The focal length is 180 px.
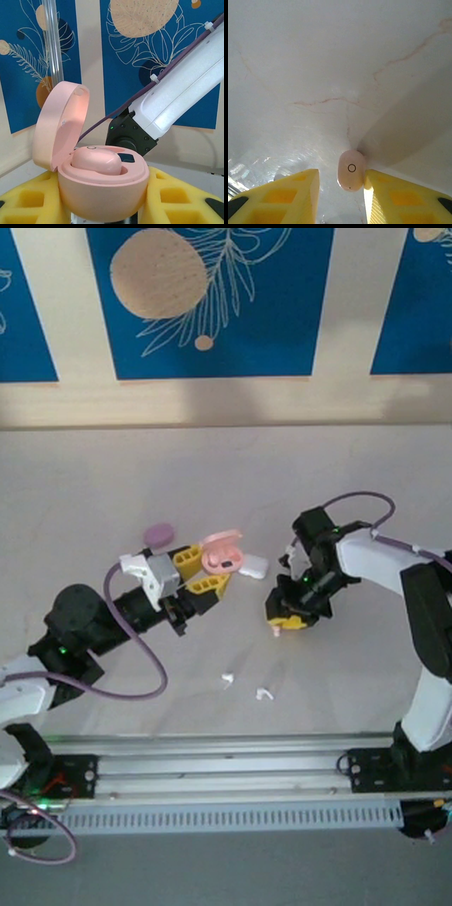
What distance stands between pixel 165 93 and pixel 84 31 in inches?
24.18

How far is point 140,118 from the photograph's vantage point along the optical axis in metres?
0.26

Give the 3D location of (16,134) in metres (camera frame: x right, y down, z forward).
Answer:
(-0.367, 0.085, 0.683)

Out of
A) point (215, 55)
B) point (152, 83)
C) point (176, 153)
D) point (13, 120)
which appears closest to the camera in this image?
point (215, 55)

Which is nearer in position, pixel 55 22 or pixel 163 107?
pixel 163 107

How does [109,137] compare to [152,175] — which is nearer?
[152,175]

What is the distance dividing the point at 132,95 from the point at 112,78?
0.348 ft

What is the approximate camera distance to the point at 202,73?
0.24 metres

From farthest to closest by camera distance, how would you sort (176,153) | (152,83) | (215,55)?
(176,153), (152,83), (215,55)

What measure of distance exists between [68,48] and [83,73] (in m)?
0.13

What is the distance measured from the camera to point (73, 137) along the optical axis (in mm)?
109

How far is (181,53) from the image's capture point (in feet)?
0.86

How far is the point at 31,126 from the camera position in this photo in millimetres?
745

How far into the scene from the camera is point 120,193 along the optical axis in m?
0.06

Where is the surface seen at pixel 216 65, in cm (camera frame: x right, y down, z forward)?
(13.0, -5.9, 23.5)

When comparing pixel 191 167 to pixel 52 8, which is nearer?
pixel 191 167

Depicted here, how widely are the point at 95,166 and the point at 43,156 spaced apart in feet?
0.07

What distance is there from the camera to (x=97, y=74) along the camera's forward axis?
0.78m

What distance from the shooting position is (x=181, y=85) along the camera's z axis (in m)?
0.24

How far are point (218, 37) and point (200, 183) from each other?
1.540ft

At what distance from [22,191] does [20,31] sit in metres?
0.76

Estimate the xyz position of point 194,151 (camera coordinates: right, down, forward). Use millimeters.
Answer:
(300, 146, 685)

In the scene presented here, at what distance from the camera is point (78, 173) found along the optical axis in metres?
0.07
